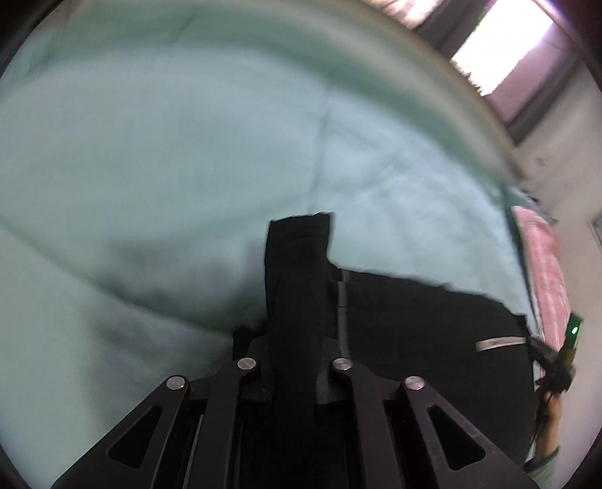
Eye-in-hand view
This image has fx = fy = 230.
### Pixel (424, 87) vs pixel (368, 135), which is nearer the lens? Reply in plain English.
Pixel (368, 135) is closer to the camera.

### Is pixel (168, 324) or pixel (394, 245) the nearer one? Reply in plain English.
Pixel (168, 324) sits closer.

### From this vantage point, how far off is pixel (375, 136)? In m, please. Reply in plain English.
Around 0.346 meters.

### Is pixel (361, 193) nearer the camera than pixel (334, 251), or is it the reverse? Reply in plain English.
Pixel (334, 251).

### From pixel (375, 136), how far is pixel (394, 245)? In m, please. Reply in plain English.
It's about 0.218 meters.

